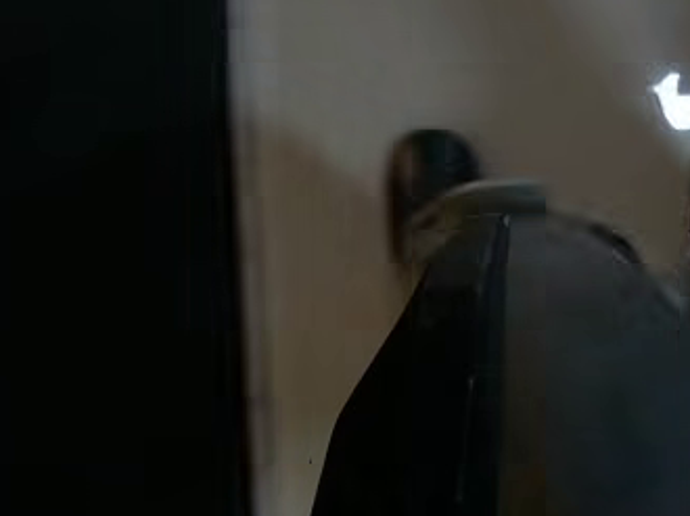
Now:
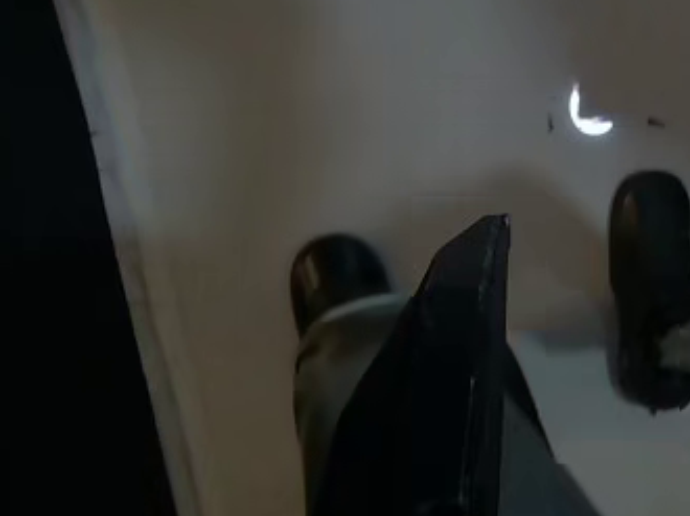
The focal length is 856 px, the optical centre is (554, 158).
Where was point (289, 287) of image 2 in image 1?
[387, 168]
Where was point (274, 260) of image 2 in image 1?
[378, 143]
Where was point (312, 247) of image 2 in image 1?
[413, 139]
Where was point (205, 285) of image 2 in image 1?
[309, 155]
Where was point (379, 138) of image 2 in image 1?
[498, 42]
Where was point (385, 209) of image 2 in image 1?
[492, 114]
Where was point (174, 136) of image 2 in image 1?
[304, 4]
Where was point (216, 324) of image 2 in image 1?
[312, 196]
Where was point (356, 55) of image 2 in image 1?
out of view
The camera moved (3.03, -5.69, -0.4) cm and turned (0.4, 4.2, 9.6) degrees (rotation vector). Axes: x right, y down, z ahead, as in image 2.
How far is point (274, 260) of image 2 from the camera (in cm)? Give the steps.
In image 1: (378, 143)
Lens distortion: small
Corrected for the turn = (378, 143) rotated by (-0.4, -4.2, -9.6) degrees = (312, 184)
Parallax in y = 184 - 260 = -76 px
Pixels from centre = 184 - 158 = 26 px
Depth = (focal length * move down - pixels from centre * move ahead) / parallax = (856 * (-5.69) - 26 * (-0.4)) / (-76) = (-4870.64 - (-10.4)) / (-76) = -4860.24 / (-76) = 64.0 cm
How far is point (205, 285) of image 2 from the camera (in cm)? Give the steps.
In image 1: (309, 155)
Lens distortion: small
Corrected for the turn = (309, 155) rotated by (-0.4, -4.2, -9.6) degrees = (243, 208)
Parallax in y = 208 - 285 = -77 px
Pixels from centre = 208 - 158 = 50 px
Depth = (focal length * move down - pixels from centre * move ahead) / parallax = (856 * (-5.69) - 50 * (-0.4)) / (-77) = (-4870.64 - (-20)) / (-77) = -4850.64 / (-77) = 63.0 cm
